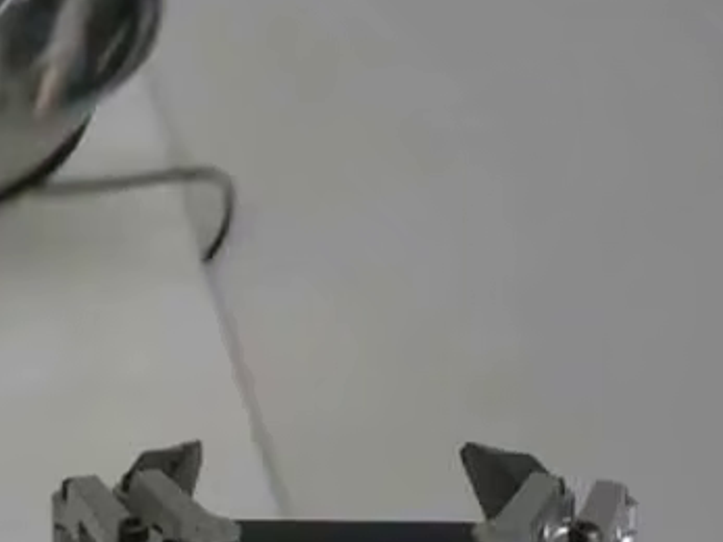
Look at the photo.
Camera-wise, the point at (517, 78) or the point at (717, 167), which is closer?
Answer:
the point at (717, 167)
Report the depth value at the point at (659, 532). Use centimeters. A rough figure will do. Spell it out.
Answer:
thirty-six centimetres
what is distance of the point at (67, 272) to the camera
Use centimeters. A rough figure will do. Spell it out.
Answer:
forty-six centimetres
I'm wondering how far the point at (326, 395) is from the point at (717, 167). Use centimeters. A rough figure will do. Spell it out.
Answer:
thirty centimetres
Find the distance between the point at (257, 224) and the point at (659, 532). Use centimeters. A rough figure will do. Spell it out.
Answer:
thirty-seven centimetres
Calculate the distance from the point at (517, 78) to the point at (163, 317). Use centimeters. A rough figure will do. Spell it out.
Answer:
thirty centimetres
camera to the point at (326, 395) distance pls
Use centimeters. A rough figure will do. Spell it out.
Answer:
fifty-two centimetres
